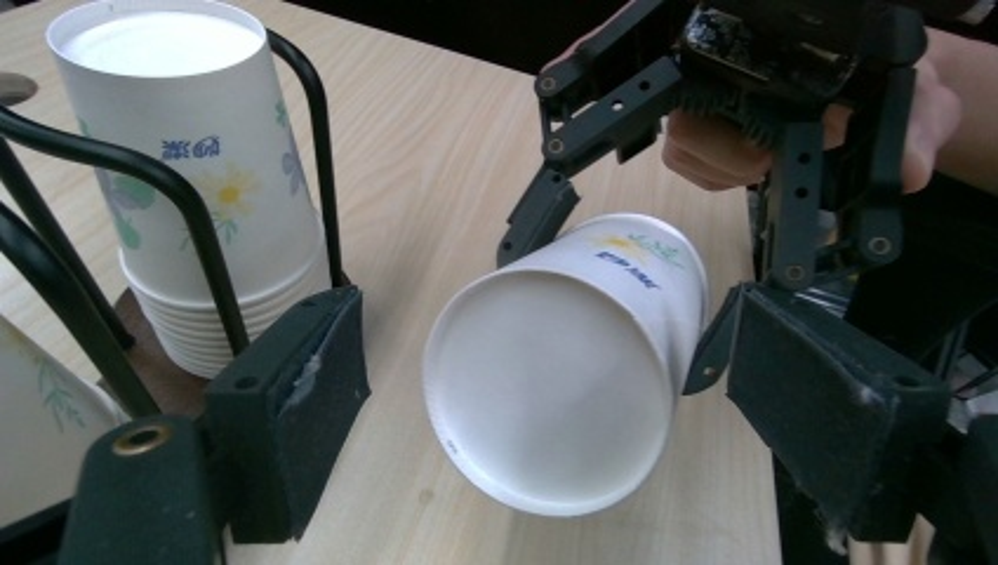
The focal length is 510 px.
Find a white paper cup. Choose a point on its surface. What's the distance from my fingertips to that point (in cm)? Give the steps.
Where the fingertips would meet: pixel (543, 316), depth ≈ 11.4 cm
White paper cup: pixel (563, 342), depth ≈ 10.6 cm
Forward = object depth − fingertip depth = 10.6 − 11.4 = -0.8 cm
Right of the fingertips ≈ 0.4 cm
Down from the fingertips ≈ 0.5 cm
Total distance = √(forward² + right² + down²) = √((-0.8)² + 0.4² + 0.5²) = 1.0 cm
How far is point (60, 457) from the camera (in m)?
0.12
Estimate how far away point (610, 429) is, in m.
0.10
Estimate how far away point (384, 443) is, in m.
0.22
